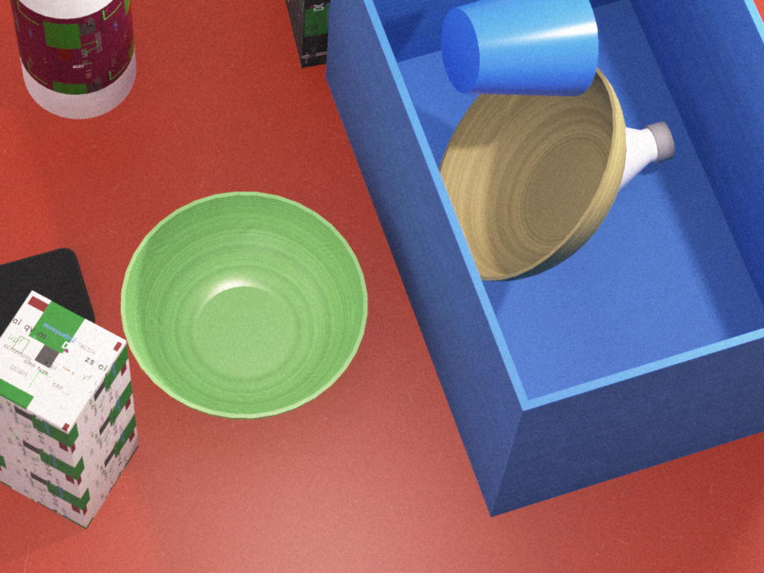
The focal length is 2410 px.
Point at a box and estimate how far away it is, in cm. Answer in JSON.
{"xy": [64, 409], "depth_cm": 155.1}
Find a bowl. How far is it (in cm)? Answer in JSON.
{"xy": [534, 176], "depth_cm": 177.7}
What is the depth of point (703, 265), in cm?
184.0
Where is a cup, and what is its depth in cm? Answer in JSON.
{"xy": [521, 47], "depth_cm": 165.3}
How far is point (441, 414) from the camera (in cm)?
178.3
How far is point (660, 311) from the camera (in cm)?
182.3
